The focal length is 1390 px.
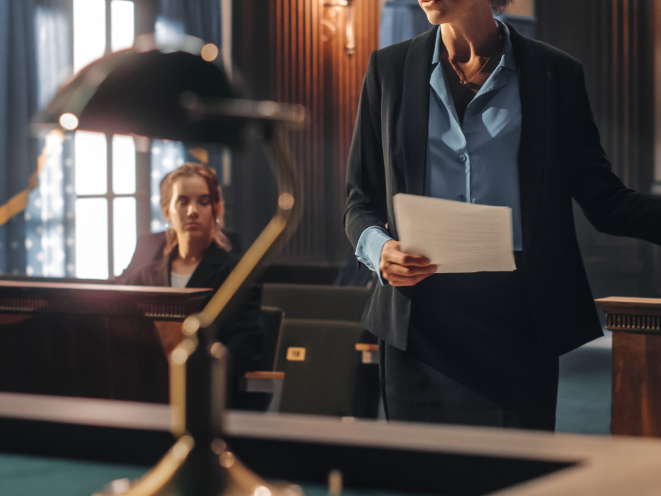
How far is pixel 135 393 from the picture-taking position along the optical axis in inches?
178

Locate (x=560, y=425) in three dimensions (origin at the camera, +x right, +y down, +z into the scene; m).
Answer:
(1.04, 0.80, 6.28)

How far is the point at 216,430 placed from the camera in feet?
3.46

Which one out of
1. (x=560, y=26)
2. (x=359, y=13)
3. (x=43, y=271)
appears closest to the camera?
(x=43, y=271)

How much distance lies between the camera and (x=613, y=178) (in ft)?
7.26

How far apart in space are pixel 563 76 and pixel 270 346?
2495 mm

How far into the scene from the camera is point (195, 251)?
191 inches

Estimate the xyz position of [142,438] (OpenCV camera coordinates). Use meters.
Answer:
(-0.17, 0.17, 1.24)

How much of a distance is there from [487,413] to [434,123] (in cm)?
47

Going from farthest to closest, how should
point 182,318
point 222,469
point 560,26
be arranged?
point 560,26, point 182,318, point 222,469

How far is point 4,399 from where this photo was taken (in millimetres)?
1419

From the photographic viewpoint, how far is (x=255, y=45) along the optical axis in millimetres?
8730

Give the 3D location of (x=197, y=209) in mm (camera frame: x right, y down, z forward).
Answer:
(-451, -133, 4751)

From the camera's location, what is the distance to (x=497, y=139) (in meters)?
2.19

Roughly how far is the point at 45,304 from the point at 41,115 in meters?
3.58

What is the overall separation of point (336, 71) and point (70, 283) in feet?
14.9

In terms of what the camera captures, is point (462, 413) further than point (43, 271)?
No

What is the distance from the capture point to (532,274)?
6.97 ft

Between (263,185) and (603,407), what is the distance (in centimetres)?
273

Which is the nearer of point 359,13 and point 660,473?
point 660,473

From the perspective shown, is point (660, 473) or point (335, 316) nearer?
point (660, 473)

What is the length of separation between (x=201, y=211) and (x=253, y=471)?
11.7 feet

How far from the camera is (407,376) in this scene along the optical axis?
2.17 metres
